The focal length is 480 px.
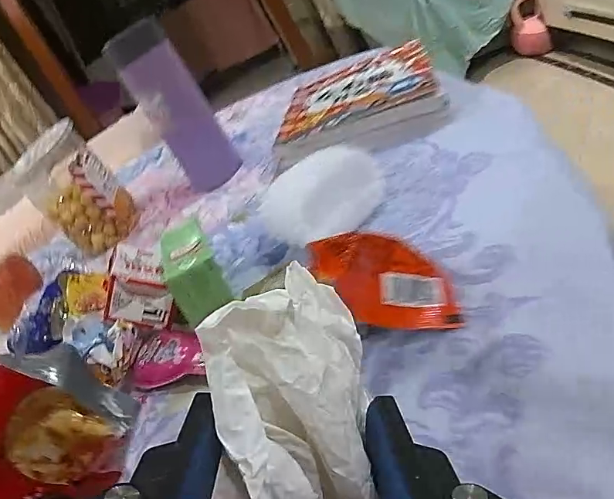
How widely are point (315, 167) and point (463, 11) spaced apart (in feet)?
5.33

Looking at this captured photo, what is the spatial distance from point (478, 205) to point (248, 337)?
197 millimetres

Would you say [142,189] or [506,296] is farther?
[142,189]

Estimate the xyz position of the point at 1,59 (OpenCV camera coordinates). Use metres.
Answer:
(-1.720, -1.121, 2.151)

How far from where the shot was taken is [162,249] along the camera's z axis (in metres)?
0.32

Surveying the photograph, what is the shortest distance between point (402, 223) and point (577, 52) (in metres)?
1.70

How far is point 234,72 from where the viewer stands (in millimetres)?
3700

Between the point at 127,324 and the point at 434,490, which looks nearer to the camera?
the point at 434,490

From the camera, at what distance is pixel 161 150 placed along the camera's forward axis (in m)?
0.75

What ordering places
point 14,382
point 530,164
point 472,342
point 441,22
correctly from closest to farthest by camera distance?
point 14,382, point 472,342, point 530,164, point 441,22

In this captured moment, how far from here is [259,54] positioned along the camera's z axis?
362.4 centimetres

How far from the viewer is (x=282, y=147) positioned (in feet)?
1.38

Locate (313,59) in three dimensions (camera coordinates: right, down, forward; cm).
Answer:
(4.3, -114.2, 270.8)

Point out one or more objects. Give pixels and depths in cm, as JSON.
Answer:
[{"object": "white plastic bag", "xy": [289, 388], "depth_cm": 10.9}]

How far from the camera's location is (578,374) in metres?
0.16

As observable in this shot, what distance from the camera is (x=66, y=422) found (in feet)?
0.46

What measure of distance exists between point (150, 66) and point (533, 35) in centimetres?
167.8

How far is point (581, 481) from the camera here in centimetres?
12.7
